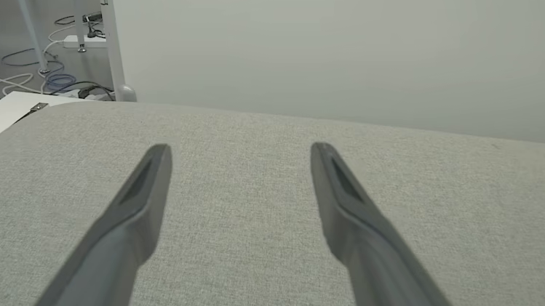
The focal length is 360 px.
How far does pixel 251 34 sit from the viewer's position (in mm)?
653

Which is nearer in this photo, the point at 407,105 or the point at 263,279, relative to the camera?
the point at 263,279

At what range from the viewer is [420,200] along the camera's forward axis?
1.185ft

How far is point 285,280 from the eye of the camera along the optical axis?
0.276 m

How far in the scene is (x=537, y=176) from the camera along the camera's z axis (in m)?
0.422

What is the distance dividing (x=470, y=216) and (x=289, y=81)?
17.00 inches

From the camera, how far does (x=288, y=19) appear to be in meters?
0.628

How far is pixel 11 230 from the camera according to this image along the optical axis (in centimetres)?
28.3

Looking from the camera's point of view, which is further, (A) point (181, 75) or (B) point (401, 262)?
(A) point (181, 75)

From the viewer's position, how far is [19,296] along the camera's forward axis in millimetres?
240

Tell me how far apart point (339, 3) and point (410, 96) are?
224 mm

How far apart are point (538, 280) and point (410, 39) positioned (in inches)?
17.38

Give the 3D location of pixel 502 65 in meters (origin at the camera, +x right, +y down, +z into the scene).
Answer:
(0.389, -0.151, 0.639)

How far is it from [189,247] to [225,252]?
2.9 cm

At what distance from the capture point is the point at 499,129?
714 millimetres

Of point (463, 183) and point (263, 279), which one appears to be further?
point (463, 183)

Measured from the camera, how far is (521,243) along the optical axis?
33.0 centimetres

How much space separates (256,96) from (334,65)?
0.167 meters

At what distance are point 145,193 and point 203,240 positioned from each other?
0.224 meters

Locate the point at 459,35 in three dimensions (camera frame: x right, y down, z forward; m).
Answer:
(0.309, -0.196, 0.615)

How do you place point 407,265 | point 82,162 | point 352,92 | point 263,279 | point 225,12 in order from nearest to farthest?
point 407,265 → point 263,279 → point 82,162 → point 225,12 → point 352,92

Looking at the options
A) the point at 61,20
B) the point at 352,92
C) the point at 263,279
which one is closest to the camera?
the point at 263,279

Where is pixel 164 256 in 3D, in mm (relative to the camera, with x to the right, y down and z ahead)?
(-86, 82, 279)
